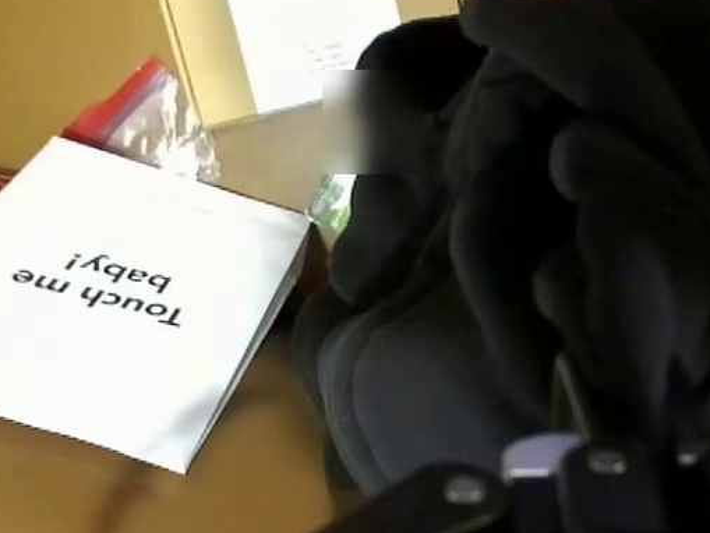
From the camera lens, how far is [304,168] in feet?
2.84

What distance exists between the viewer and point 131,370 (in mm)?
705

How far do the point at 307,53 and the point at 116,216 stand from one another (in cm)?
19.9

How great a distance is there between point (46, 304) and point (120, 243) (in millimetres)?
88

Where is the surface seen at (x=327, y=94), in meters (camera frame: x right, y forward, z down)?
(-0.021, 0.820, -0.135)

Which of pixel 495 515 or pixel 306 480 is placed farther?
pixel 306 480

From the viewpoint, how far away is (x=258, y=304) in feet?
2.56

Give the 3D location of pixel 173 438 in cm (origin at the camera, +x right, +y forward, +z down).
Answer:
(-11.6, 66.6, 11.2)

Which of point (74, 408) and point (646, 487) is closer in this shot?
point (646, 487)

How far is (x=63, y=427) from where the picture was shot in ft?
2.16

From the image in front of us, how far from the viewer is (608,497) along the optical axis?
0.387 ft

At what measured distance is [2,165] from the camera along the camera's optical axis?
962mm

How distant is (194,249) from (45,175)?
0.15 m

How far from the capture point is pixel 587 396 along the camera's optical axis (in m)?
0.15

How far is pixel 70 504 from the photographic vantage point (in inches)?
24.51

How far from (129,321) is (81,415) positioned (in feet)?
0.31

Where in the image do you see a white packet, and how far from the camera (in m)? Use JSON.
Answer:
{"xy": [74, 306], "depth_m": 0.746}
